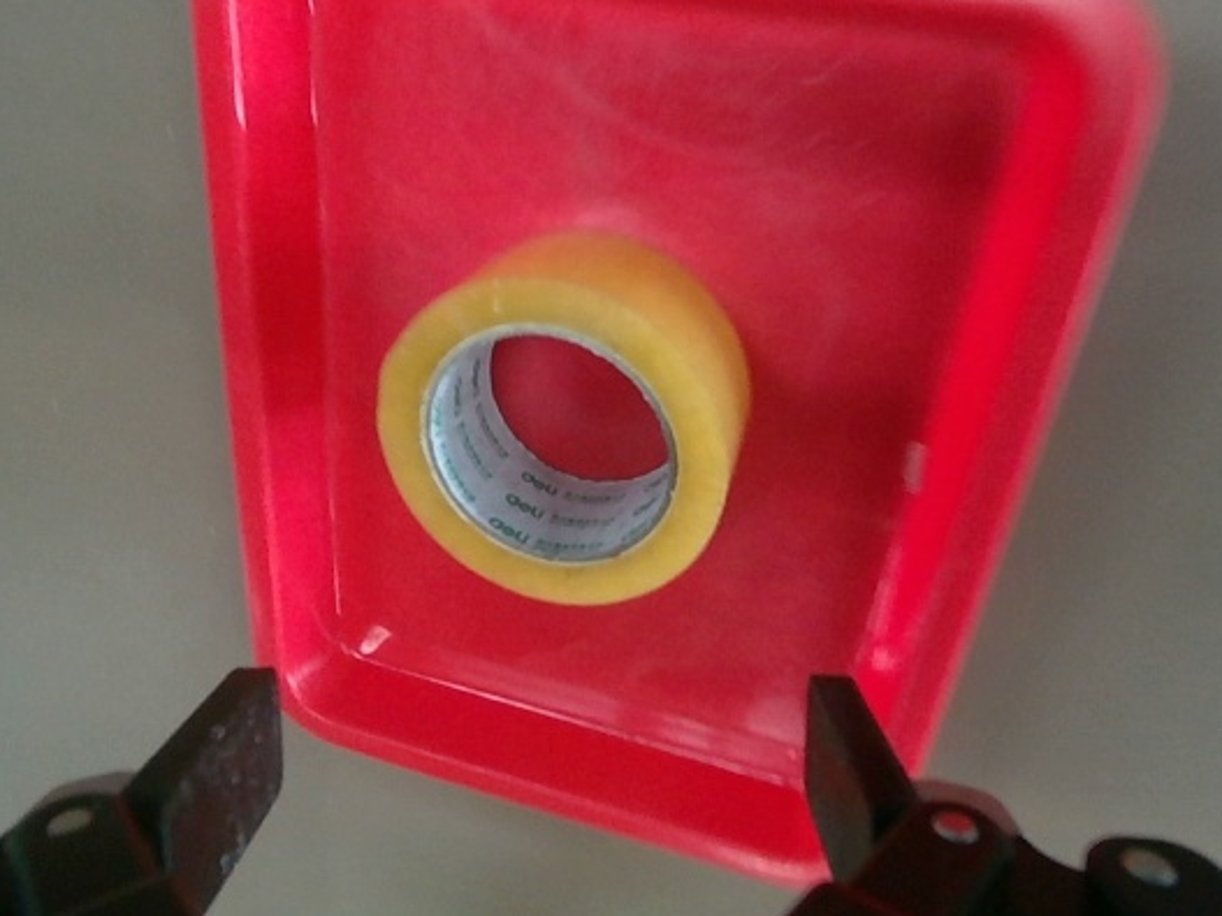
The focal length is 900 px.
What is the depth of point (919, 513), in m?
0.30
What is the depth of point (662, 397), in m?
0.26
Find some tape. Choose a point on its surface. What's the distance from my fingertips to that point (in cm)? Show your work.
Where the fingertips would meet: at (551, 696), depth ≈ 16.4 cm
Tape: at (550, 534), depth ≈ 30.5 cm
Forward = object depth - fingertip depth = 30.5 - 16.4 = 14.1 cm
Right of the fingertips ≈ -1.0 cm
Down from the fingertips ≈ -0.4 cm
Distance = sqrt(forward^2 + right^2 + down^2) = sqrt(14.1^2 + (-1.0)^2 + (-0.4)^2) = 14.1 cm
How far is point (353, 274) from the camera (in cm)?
32.4
